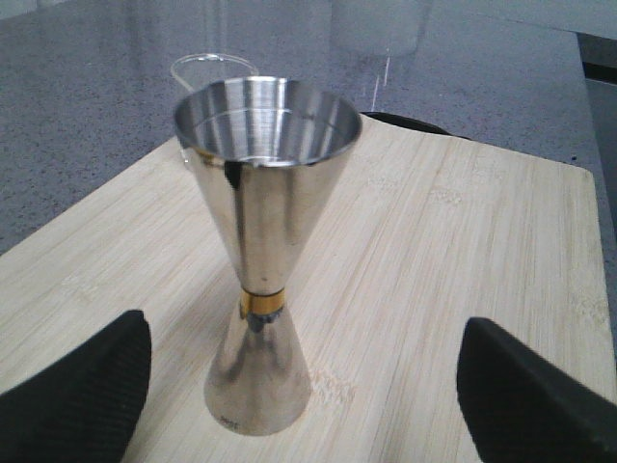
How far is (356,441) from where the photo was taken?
17.3 centimetres

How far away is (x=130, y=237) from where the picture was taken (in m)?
0.249

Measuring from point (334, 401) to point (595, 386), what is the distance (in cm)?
11.1

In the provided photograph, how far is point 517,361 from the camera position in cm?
8.9

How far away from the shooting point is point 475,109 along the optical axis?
46.1 cm

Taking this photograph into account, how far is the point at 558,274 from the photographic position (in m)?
0.254

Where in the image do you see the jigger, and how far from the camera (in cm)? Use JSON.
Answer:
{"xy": [261, 242], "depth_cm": 12.3}

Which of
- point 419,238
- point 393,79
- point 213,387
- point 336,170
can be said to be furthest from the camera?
point 393,79

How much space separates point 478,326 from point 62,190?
282 millimetres

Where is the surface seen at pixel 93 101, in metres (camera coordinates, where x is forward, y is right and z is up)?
(0.406, -0.183, 0.093)

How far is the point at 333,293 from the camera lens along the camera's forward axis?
230 mm

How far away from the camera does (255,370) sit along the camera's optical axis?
0.169 m

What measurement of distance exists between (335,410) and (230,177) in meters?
0.117

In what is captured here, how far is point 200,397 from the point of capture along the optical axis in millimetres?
181

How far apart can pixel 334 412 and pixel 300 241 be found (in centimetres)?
8.5

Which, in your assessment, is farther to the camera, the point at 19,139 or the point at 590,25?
the point at 590,25

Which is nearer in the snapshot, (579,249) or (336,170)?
(336,170)

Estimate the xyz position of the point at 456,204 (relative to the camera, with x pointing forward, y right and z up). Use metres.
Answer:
(0.299, 0.092, 0.005)
